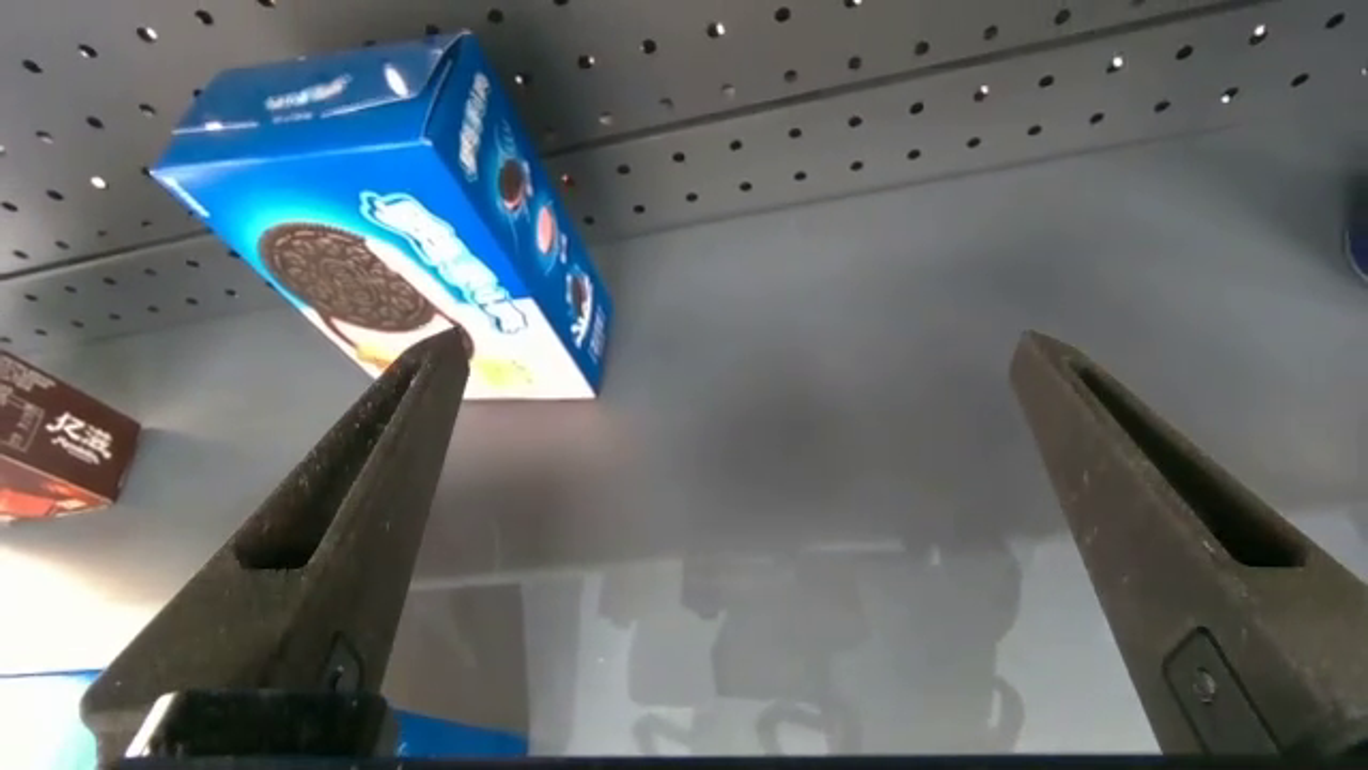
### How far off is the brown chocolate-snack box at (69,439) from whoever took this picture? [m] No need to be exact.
around 0.31 m

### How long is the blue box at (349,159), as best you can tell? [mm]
around 153 mm

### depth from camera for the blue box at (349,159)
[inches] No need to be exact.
around 7 in

